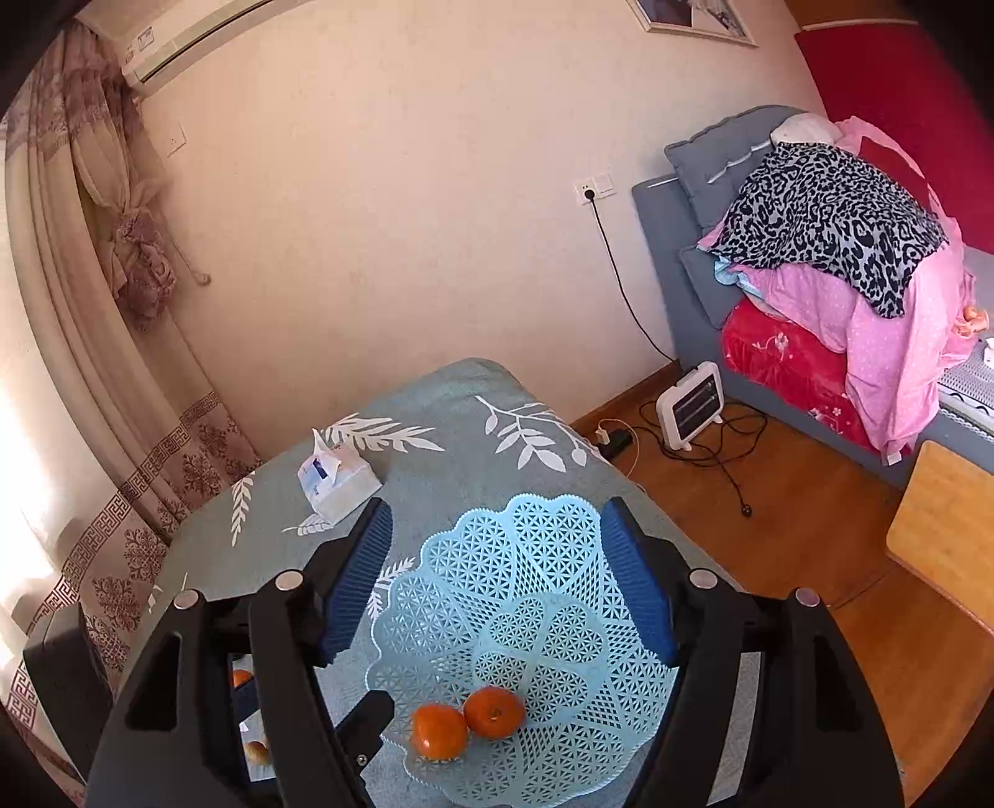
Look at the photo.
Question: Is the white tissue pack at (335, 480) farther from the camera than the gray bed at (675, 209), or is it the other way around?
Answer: gray bed

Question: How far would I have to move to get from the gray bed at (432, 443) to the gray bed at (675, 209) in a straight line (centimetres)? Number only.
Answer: 134.0

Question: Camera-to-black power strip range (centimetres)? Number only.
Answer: 145.7

